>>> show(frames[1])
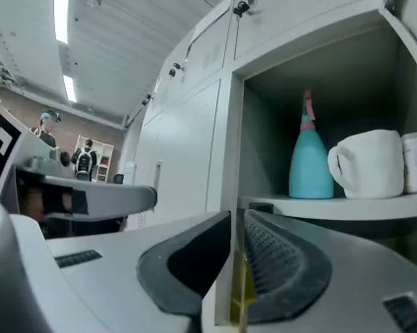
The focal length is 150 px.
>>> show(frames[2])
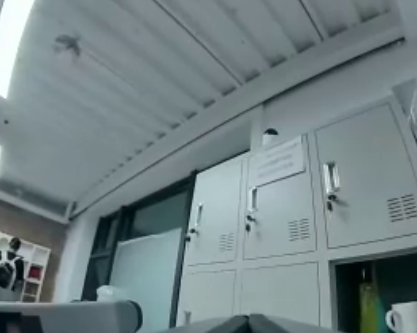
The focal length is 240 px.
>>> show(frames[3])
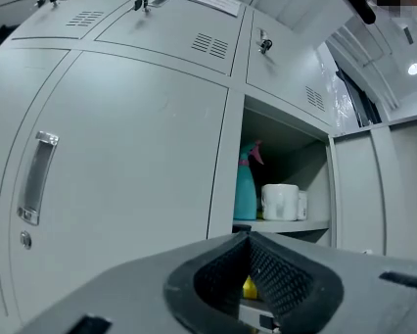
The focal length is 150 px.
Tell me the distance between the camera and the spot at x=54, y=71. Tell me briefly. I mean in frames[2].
The depth of the spot at x=54, y=71 is 212.2 cm.
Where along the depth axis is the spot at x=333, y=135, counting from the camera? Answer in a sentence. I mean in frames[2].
The spot at x=333, y=135 has a depth from the camera of 72.4 cm.
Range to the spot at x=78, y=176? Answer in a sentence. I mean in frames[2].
The spot at x=78, y=176 appears at a camera distance of 380.5 cm.
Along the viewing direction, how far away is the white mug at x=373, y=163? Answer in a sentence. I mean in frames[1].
The white mug at x=373, y=163 is at a depth of 11.7 cm.
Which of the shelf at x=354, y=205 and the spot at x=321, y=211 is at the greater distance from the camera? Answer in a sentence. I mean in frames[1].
Out of the shelf at x=354, y=205 and the spot at x=321, y=211, the one further from the camera is the spot at x=321, y=211.
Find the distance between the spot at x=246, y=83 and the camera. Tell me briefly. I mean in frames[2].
The scene depth at the spot at x=246, y=83 is 201.1 cm.
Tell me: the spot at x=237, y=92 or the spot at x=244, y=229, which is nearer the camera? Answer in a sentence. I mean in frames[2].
Between the spot at x=244, y=229 and the spot at x=237, y=92, the nearer to the camera turns out to be the spot at x=244, y=229.
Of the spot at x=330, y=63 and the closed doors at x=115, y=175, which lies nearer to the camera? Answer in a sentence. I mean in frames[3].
For the spot at x=330, y=63 versus the closed doors at x=115, y=175, closer to the camera is the closed doors at x=115, y=175.
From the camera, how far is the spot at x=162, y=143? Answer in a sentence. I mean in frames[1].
Measured from the camera, the spot at x=162, y=143 is 42.1 cm away.
